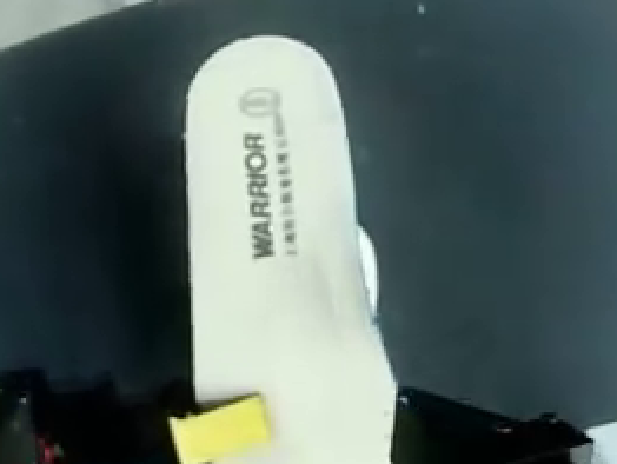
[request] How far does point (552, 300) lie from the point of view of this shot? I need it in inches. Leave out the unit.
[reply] 13.3
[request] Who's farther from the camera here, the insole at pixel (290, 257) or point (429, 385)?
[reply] point (429, 385)
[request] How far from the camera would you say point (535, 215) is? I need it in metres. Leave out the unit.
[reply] 0.324
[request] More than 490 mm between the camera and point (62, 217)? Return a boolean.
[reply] False
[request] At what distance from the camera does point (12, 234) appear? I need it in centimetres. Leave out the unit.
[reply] 35.1
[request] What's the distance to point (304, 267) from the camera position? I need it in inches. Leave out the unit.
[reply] 7.7
